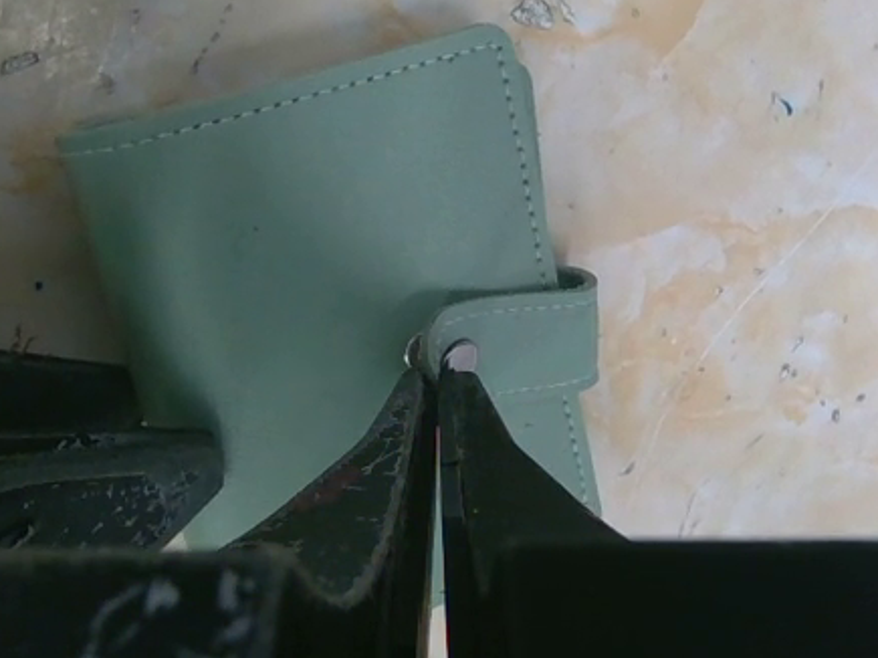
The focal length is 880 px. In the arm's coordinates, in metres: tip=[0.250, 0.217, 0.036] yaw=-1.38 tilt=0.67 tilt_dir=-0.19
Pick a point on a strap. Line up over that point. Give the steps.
Strap: at (527, 327)
Where the gripper would land: (430, 365)
Gap right in the picture ≈ 0.018 m
Gap up in the picture ≈ 0.006 m
Picture right, in the arm's axes = (cos(yaw), sin(yaw)) = (cos(-1.38), sin(-1.38)) = (0.190, -0.982)
Picture up, in the arm's axes = (-sin(yaw), cos(yaw)) = (0.982, 0.190)
Move = gap right · picture right + gap up · picture up = 0.018 · (0.190, -0.982) + 0.006 · (0.982, 0.190) = (0.009, -0.017) m
New position = tip + move = (0.250, 0.217) + (0.009, -0.017) = (0.259, 0.200) m
Distance to move = √(0.009² + (-0.017)²) = 0.019 m
Lined up to begin with (within 0.02 m)? 0.019 < 0.02, so yes
